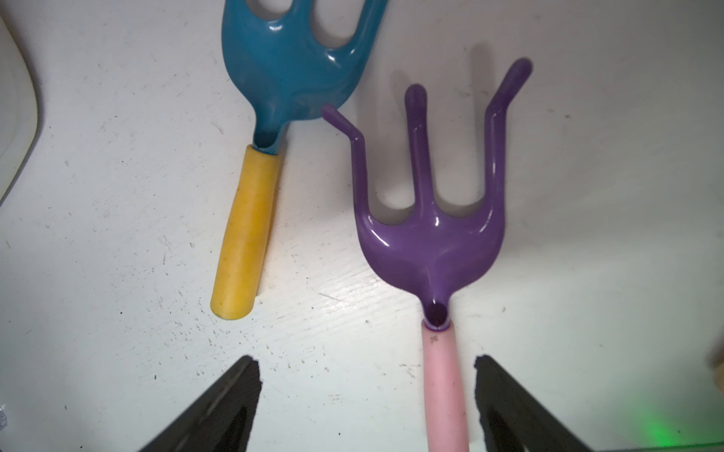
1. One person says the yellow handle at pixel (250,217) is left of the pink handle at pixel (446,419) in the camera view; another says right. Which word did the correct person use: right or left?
left
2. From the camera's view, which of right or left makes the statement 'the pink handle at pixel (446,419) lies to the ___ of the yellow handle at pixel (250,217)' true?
right
